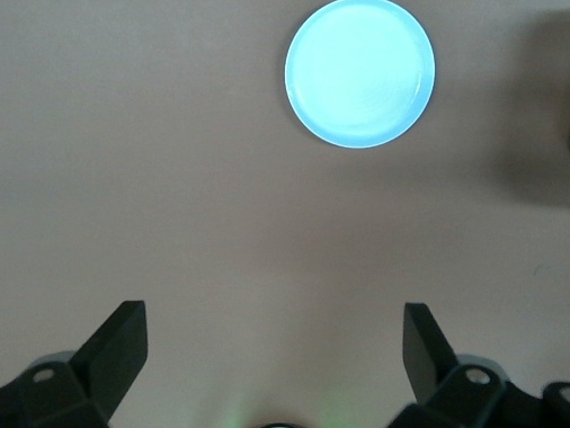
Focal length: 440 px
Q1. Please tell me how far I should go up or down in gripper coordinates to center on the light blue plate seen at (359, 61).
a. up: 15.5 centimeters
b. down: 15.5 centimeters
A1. a

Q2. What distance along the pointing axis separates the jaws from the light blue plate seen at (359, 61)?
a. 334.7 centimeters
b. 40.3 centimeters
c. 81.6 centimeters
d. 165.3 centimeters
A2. b

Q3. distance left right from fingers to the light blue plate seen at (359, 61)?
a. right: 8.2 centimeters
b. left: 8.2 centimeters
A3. a

